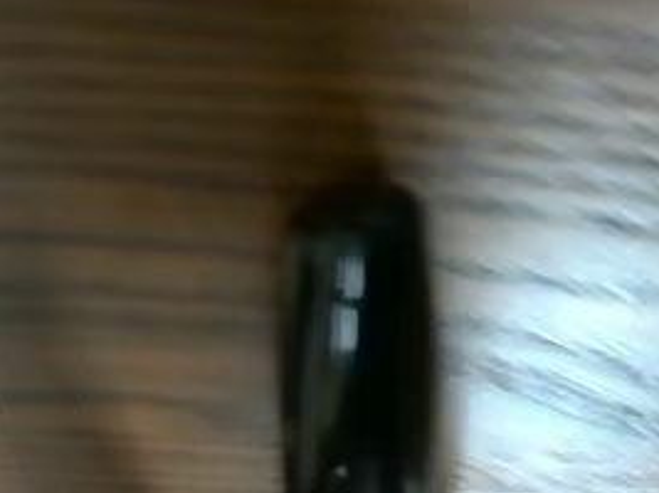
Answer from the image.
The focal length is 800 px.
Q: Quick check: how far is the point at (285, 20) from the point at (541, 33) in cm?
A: 1.9 cm
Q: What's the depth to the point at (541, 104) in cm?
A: 6.5 cm
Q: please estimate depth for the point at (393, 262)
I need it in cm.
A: 6.7 cm
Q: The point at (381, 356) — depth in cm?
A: 7.0 cm
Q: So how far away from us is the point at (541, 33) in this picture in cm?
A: 6.2 cm
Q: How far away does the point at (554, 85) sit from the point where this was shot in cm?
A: 6.4 cm
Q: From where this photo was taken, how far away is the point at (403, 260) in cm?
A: 6.7 cm
